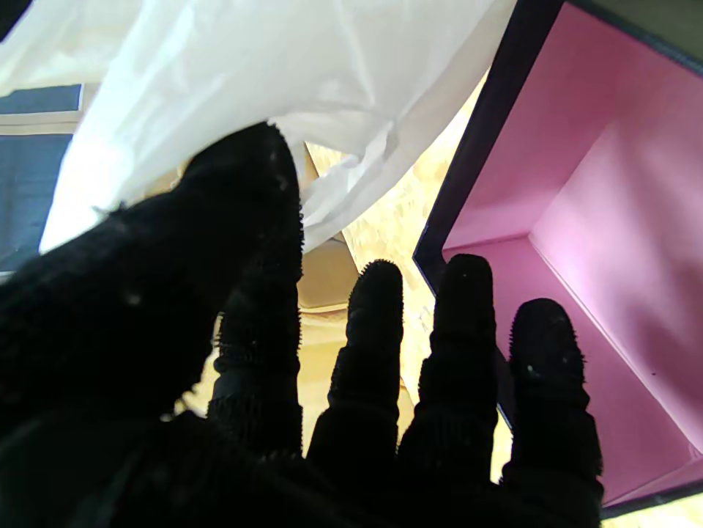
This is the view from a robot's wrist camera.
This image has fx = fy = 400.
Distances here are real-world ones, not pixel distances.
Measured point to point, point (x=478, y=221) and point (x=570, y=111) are 2.4 inches apart.
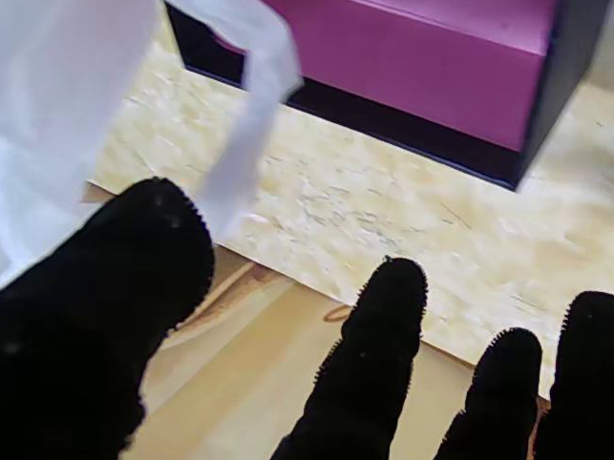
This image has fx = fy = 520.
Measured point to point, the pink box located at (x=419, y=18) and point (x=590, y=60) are 2.8 inches apart.
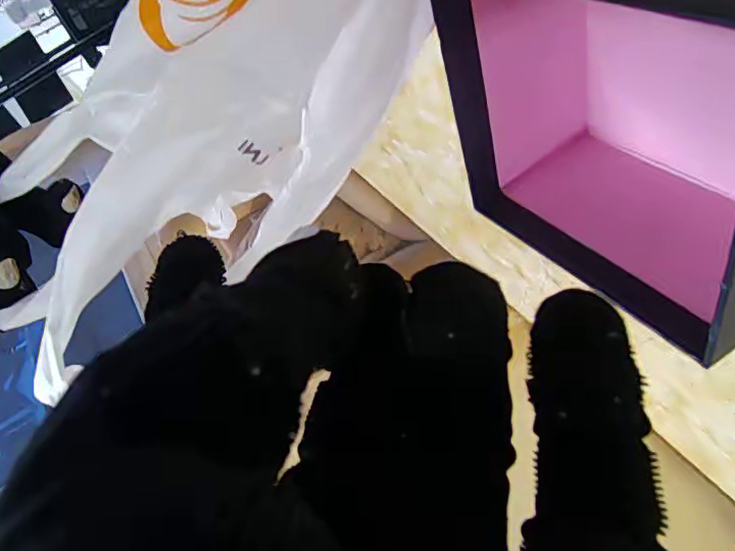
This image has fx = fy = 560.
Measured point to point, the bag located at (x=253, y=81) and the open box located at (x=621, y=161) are 7.2 inches apart.
